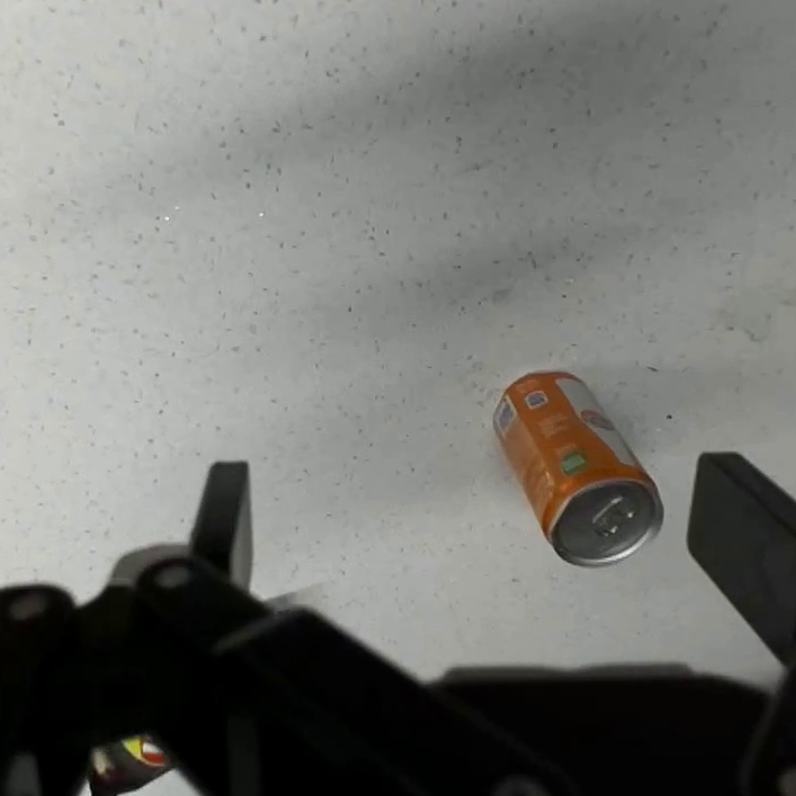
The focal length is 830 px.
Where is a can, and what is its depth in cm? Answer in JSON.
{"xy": [566, 450], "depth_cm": 40.0}
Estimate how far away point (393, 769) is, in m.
0.07
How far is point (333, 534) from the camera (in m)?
0.50
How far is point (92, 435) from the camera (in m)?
0.46
